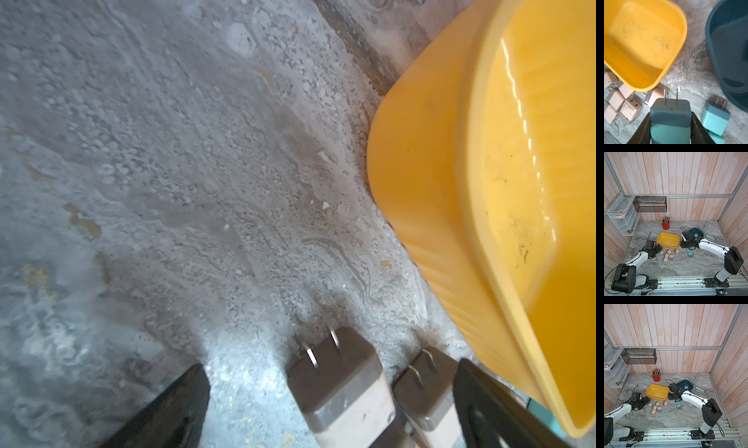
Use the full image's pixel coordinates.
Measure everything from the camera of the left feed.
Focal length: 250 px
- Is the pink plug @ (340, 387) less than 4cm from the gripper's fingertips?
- yep
